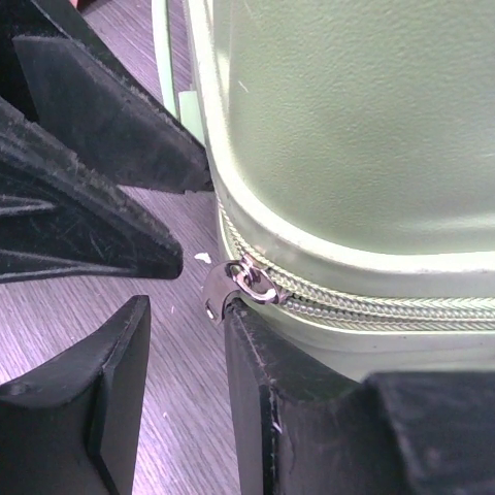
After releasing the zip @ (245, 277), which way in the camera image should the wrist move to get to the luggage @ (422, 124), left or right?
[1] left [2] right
[2]
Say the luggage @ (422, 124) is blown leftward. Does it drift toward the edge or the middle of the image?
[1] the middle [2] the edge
[1]
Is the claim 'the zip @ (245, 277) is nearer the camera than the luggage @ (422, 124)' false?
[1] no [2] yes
[2]
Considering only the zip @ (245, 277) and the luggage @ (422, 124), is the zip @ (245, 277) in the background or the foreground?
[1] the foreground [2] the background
[2]
